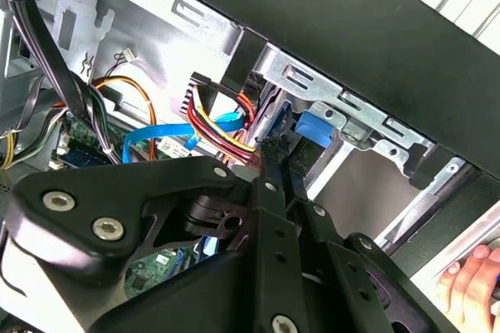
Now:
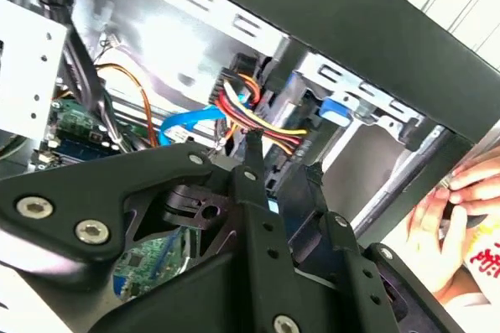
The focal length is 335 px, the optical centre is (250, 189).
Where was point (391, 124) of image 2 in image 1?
[393, 151]
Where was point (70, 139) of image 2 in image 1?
[81, 149]
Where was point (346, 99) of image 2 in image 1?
[328, 114]
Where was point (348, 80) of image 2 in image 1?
[322, 86]
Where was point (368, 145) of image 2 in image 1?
[384, 182]
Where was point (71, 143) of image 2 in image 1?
[80, 153]
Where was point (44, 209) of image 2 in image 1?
on the gripper
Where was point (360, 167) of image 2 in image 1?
[372, 207]
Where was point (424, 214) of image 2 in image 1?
[473, 278]
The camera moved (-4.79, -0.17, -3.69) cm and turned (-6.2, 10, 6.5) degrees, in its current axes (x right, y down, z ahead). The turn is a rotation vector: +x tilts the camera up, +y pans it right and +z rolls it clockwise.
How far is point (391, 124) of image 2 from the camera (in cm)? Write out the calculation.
Match in image 1: (393, 151)
Lens distortion: small
Corrected for the turn = (393, 151) rotated by (6.2, -10, -6.5) degrees = (323, 105)
Parallax in x = 323 - 391 = -68 px
Pixels from centre = 323 - 250 = 73 px
Depth = (focal length * move right - pixels from centre * move ahead) / parallax = (335 * (-4.79) - 73 * (-3.69)) / (-68) = (-1604.65 - (-269.37)) / (-68) = -1335.28 / (-68) = 19.6 cm
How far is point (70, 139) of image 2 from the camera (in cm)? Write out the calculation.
Match in image 1: (81, 149)
Lens distortion: small
Corrected for the turn = (81, 149) rotated by (6.2, -10, -6.5) degrees = (-10, 130)
Parallax in x = -10 - 70 = -80 px
Pixels from centre = -10 - 250 = -260 px
Depth = (focal length * move right - pixels from centre * move ahead) / parallax = (335 * (-4.79) - (-260) * (-3.69)) / (-80) = (-1604.65 - 959.4) / (-80) = -2564.05 / (-80) = 32.1 cm
